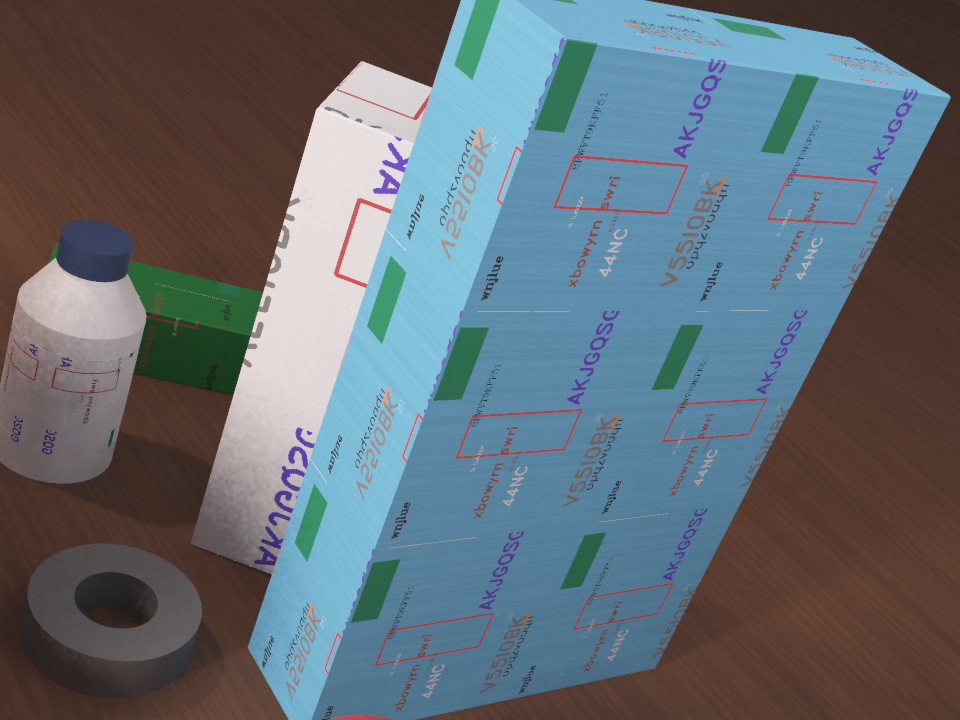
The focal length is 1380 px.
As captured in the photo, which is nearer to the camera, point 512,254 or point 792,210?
point 512,254

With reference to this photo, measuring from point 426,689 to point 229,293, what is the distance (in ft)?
0.88

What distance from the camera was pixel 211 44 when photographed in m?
1.16

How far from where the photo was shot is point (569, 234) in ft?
1.46

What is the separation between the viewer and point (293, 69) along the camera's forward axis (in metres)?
1.18

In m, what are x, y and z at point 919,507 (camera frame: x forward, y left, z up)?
(0.865, -0.275, -0.092)

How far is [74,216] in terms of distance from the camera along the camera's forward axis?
2.717ft

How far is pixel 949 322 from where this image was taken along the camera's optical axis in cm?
117.5

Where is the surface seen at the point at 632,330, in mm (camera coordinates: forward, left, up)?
(488, -54, 10)

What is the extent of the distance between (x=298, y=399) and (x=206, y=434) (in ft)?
0.43

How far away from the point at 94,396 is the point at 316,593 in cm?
14.9

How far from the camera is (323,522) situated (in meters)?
0.51

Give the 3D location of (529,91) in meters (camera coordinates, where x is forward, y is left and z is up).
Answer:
(0.409, -0.015, 0.079)

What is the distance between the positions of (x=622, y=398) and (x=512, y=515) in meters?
0.06

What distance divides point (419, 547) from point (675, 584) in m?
0.16

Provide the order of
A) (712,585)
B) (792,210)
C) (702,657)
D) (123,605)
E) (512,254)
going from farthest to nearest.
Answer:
(712,585) → (702,657) → (123,605) → (792,210) → (512,254)

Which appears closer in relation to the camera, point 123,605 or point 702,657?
point 123,605

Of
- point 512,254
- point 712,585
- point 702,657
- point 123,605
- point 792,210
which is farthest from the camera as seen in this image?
point 712,585

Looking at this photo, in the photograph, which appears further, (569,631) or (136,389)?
(136,389)

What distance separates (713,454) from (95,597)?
0.834 feet

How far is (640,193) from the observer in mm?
450

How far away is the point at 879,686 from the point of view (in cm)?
68.7

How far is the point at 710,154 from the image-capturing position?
45.7 cm
